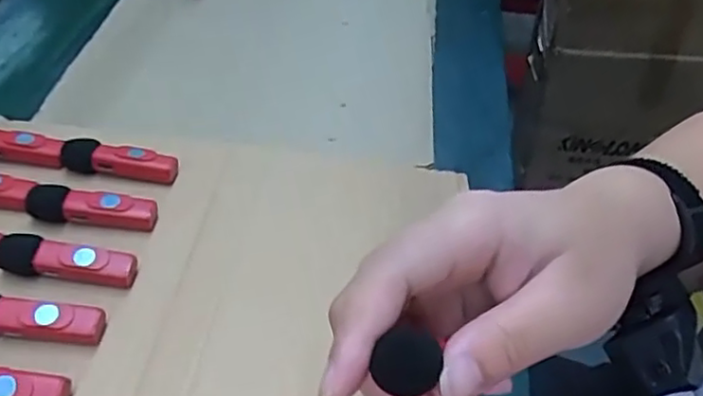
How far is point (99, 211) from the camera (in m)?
0.33
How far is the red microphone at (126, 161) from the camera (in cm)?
37.0
